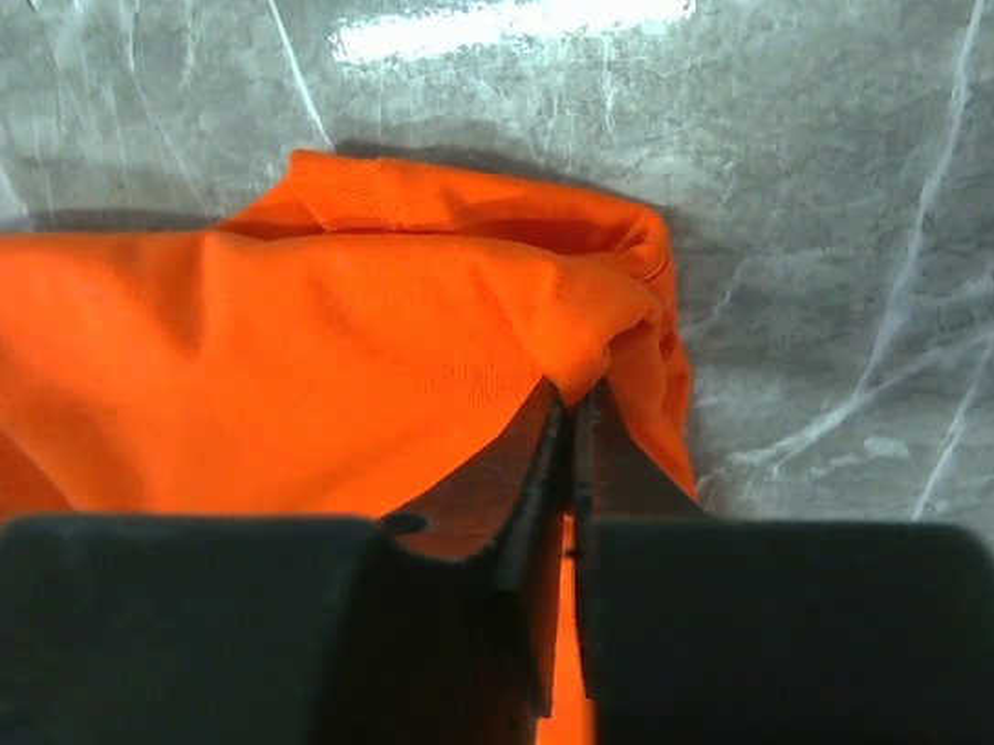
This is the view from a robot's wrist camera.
Distance from the fingertips to the orange cloth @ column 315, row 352: 6.5 cm.
